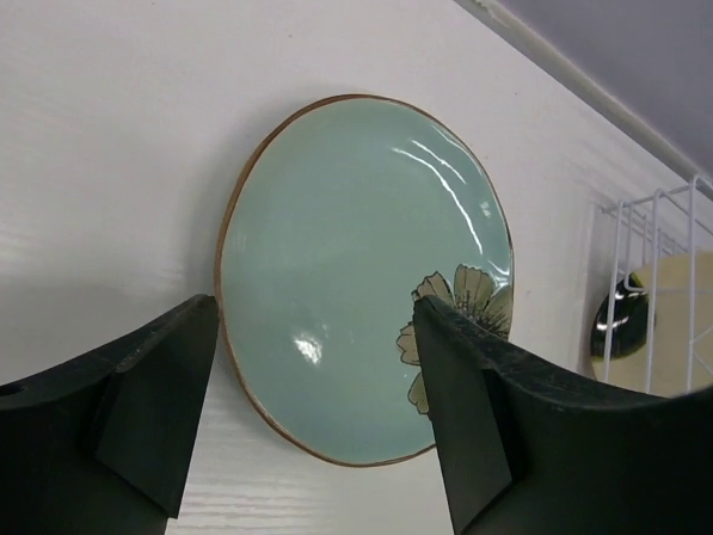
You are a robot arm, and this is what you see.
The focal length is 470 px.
Ignoring left-right and up-down, how far ahead of the fingers along the approach axis is the mint plate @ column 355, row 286? [cm] A rough figure will do. Say it as you would aloud.
Answer:
Seven centimetres.
How far should you strafe to line up with the mint plate? [cm] A rough figure will do. Say it as you would aloud.
Answer:
Two centimetres to the right.
